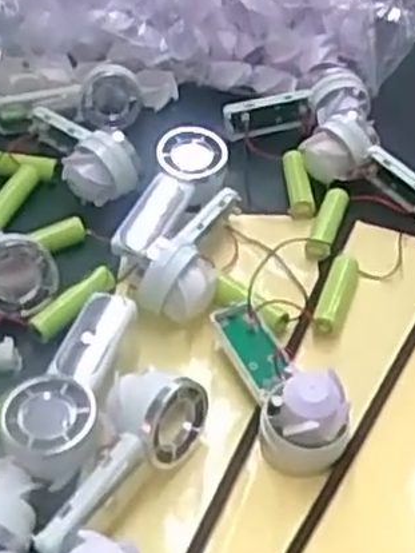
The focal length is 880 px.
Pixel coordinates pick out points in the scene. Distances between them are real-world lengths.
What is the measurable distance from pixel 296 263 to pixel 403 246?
0.205 ft

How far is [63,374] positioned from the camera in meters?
0.39

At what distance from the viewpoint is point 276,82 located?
1.915ft

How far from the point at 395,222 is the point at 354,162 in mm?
43

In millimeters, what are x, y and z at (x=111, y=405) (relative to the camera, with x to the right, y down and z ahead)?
(-42, 56, 389)

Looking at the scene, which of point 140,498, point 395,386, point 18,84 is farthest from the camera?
point 18,84

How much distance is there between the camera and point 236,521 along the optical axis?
0.38 m

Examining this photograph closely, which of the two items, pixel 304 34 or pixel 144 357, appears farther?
pixel 304 34

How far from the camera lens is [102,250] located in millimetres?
497

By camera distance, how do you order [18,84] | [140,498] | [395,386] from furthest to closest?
1. [18,84]
2. [395,386]
3. [140,498]

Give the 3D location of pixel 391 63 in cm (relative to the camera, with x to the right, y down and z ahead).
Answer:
(11.9, -13.8, 55.7)

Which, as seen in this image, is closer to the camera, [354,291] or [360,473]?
[360,473]

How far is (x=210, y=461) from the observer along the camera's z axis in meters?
0.40

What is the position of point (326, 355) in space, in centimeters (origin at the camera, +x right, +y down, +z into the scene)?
(5.9, 3.9, 43.6)

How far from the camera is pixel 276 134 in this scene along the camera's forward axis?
1.843ft

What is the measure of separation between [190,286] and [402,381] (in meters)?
0.11

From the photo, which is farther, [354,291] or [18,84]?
[18,84]

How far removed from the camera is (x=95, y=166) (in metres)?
0.49

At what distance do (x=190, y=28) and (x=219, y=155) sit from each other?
13.2cm

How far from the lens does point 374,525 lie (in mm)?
376

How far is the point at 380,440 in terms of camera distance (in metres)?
0.40

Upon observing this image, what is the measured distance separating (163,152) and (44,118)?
0.293 ft

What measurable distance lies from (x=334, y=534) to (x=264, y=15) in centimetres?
36.2
